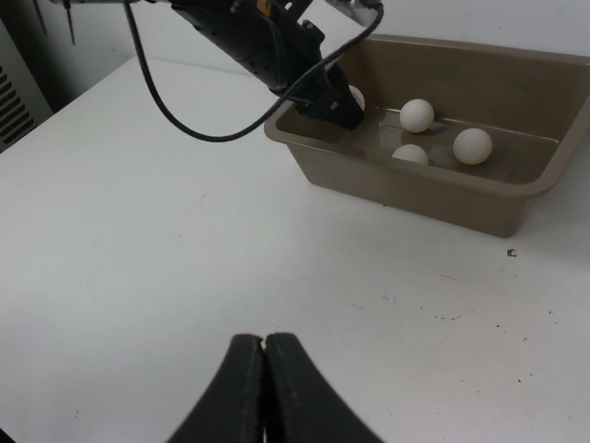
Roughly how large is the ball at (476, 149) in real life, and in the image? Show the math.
Physical size ~ 4.0 cm
Opposite edges: (460, 133), (486, 159)
Size in the image = sqrt((486 - 460)**2 + (159 - 133)**2) = 37 px
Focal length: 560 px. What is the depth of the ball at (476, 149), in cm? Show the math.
Depth = focal length * physical size / size in the image = 560 * 4.0 / 37 = 60.5 cm
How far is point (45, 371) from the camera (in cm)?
57.3
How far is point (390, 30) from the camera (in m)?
0.704
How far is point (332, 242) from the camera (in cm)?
60.5
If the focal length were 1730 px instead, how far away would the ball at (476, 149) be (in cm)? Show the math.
Depth = focal length * physical size / size in the image = 1730 * 4.0 / 37 = 187.0 cm
